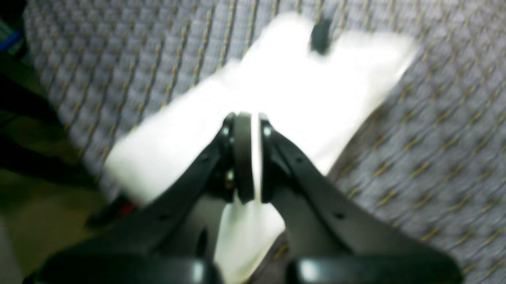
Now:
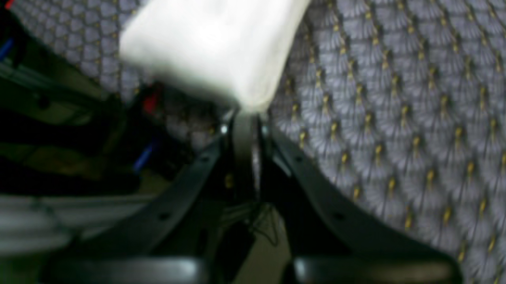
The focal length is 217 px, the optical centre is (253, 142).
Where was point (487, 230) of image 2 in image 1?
out of view
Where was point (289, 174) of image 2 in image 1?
on the gripper
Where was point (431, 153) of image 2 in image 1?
out of view
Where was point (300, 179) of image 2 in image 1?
on the gripper
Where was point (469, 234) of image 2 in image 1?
out of view
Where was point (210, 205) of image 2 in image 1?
on the gripper
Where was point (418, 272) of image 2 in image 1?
on the gripper
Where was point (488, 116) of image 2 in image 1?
out of view
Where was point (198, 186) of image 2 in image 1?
on the gripper
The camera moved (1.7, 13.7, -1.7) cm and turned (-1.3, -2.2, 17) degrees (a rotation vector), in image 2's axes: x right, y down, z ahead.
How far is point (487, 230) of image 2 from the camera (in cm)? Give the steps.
In image 1: out of view, so can't triangulate
Depth ≈ 14.6 cm
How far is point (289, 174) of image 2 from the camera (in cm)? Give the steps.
In image 1: it moves with the camera, so can't triangulate
Depth ≈ 7.7 cm
